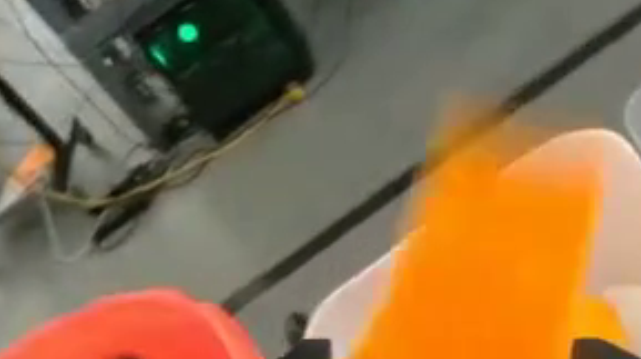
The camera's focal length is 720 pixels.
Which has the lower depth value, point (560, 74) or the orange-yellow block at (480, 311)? The orange-yellow block at (480, 311).
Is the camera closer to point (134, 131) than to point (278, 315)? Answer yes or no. No.
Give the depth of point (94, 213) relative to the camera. 2.91 meters.
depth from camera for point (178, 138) 3.05 meters.
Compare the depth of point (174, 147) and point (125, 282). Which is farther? Point (174, 147).
